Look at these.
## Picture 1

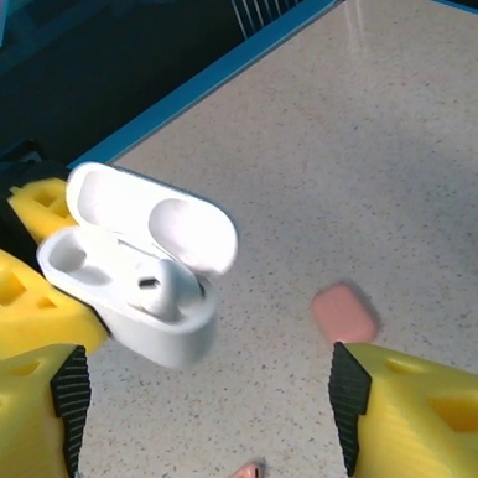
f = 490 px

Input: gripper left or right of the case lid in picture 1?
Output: Right
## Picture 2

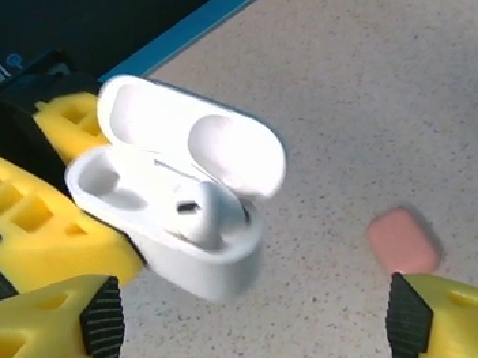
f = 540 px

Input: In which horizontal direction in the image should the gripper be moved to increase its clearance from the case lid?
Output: Right
